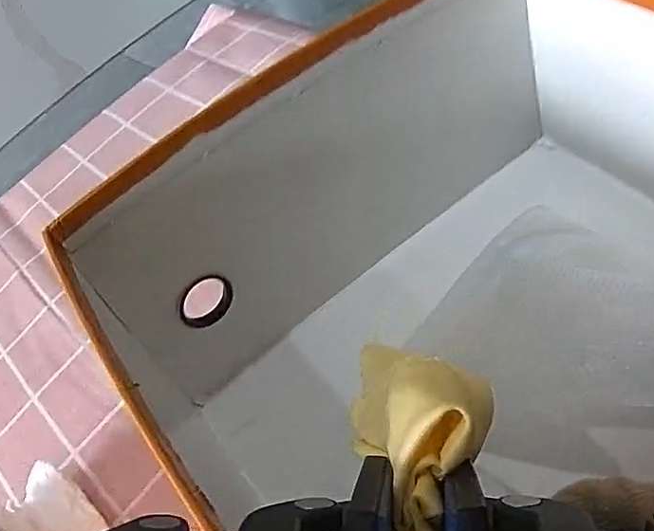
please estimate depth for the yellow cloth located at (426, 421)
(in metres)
0.125 m
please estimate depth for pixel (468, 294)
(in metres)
0.279 m
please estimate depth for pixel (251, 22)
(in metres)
0.490 m
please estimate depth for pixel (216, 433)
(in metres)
0.271 m
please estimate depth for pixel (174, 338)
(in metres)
0.263 m
